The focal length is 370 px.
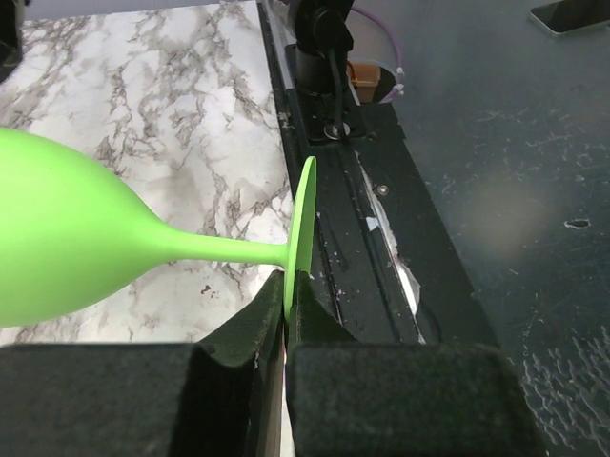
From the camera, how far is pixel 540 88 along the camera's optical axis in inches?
19.37

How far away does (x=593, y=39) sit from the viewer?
1.806ft

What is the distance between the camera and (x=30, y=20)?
0.60m

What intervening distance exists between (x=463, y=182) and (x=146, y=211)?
355 millimetres

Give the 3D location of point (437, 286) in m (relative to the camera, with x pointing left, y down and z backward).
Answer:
(-0.118, 0.048, -0.340)

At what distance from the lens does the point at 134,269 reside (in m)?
0.14

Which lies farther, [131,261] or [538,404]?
[538,404]

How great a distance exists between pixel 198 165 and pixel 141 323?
0.19 m

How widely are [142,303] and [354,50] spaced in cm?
44.6

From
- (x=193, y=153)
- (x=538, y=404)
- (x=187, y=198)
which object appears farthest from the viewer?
(x=193, y=153)

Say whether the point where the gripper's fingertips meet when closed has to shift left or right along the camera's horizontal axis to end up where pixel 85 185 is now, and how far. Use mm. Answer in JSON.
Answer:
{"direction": "left", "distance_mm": 73}

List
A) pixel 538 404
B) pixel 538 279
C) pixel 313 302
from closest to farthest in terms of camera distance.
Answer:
pixel 313 302 < pixel 538 404 < pixel 538 279

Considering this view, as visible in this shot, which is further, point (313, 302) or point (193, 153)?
point (193, 153)

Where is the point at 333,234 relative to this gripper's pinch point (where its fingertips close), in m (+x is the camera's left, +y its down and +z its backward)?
(-0.032, -0.017, -0.224)

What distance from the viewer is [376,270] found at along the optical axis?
35.2 centimetres

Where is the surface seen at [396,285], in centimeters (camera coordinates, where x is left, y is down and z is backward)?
(-8.1, 4.8, -34.3)

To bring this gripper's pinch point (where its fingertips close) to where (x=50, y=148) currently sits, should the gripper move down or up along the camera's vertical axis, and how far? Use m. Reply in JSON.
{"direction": "up", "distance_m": 0.050}

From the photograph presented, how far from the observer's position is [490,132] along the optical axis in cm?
44.7

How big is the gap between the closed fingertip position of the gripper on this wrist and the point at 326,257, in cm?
21.2

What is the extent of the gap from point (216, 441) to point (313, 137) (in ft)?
1.36

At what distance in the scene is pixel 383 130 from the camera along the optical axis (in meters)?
0.45

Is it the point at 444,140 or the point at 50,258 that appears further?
the point at 444,140

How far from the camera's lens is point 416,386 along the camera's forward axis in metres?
0.03

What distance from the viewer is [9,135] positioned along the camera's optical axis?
0.437 feet

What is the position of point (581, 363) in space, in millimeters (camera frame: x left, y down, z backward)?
(-225, 107, -303)

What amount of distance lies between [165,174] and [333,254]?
8.23 inches

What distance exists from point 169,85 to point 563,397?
0.55 m
